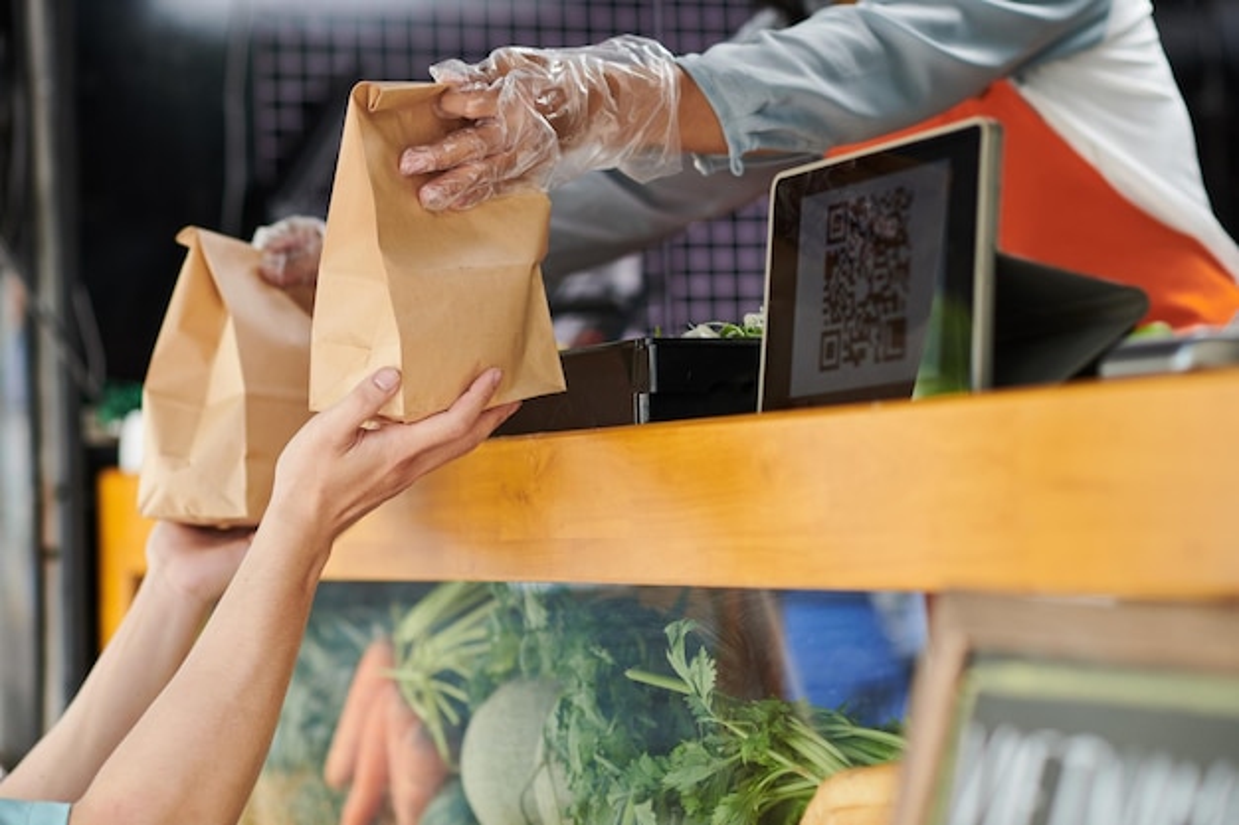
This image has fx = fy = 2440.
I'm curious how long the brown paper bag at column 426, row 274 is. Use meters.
0.24
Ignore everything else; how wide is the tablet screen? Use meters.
0.16
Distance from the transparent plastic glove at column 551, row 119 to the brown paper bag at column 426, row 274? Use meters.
0.19
